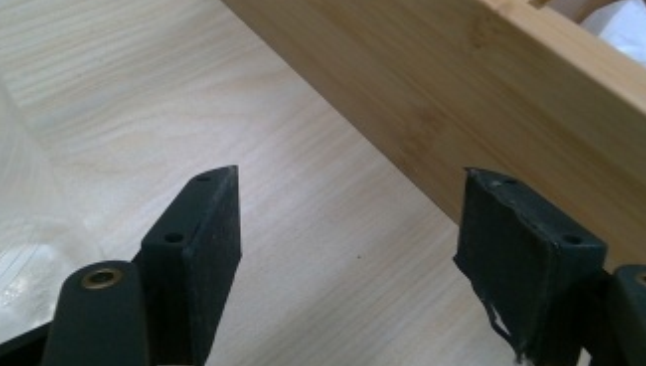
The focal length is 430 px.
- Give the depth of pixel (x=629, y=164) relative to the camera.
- 3.8 in
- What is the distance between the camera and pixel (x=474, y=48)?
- 4.4 in
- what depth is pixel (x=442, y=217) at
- 6.2 in
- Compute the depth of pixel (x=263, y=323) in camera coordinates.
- 5.2 in
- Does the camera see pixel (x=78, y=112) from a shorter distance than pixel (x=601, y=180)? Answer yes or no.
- no
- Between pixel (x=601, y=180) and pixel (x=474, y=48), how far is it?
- 1.7 in
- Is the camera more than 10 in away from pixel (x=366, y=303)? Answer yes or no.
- no
